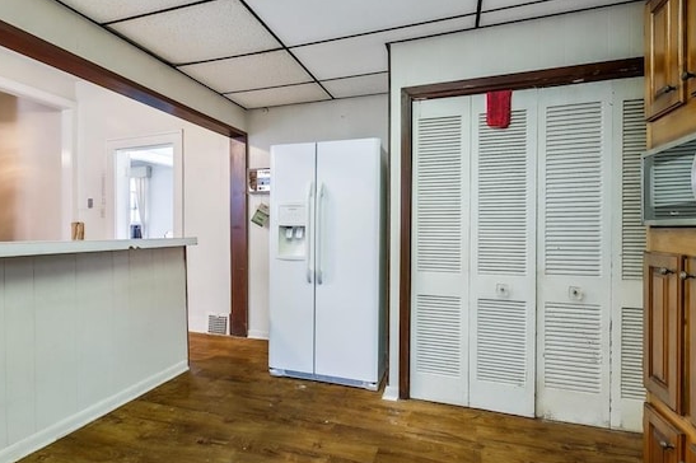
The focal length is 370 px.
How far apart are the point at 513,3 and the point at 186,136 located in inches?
133

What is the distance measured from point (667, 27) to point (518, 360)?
1.84m

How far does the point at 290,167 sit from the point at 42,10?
5.54 ft

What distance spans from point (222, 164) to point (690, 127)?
369cm

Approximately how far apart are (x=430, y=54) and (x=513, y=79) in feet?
1.82

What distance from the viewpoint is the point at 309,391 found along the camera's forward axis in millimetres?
2688

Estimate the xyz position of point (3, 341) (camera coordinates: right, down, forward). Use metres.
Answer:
(-1.75, 0.56, 1.76)

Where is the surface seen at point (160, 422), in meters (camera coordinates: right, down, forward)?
(-1.15, 1.18, 2.18)

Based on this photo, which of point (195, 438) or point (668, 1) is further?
point (195, 438)

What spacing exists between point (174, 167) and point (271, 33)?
2.34 m

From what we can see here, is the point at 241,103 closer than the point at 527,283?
No

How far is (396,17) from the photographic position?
221 centimetres

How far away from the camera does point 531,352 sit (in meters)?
2.34

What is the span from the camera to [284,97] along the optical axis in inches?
139

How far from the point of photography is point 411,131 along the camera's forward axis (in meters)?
2.54

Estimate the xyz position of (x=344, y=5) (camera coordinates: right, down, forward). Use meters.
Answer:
(-0.03, -1.27, 2.08)

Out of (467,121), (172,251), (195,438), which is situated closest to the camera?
(195,438)

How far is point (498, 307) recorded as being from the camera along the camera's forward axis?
2.40m

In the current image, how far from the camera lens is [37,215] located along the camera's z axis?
426cm

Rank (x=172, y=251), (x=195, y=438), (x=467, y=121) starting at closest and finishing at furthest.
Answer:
(x=195, y=438) < (x=467, y=121) < (x=172, y=251)

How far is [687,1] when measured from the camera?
1395mm

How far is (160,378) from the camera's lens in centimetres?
275

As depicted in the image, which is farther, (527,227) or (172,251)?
(172,251)
